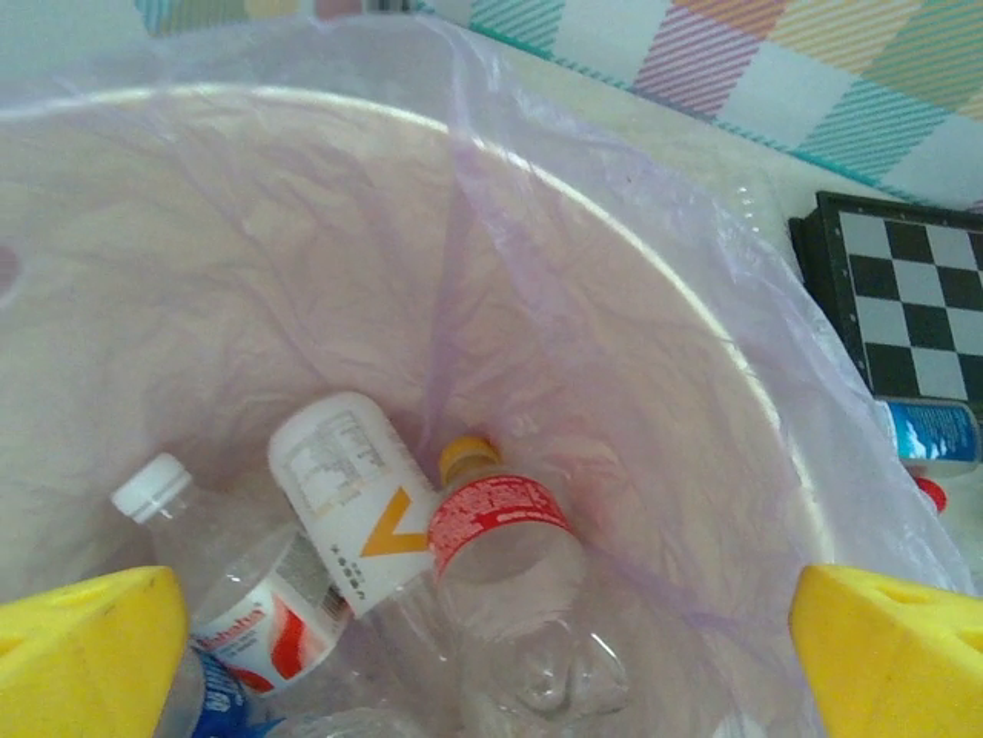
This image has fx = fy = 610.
* **sideways and up-down TCP shift to the bin at (261, 219):** 0.073 meters to the left; 0.031 meters up
* **the red label at (489, 503) distance (gripper tips):** 0.148 meters
* **side offset from the jaws to the white bottle at (363, 500):** 0.057 meters to the left
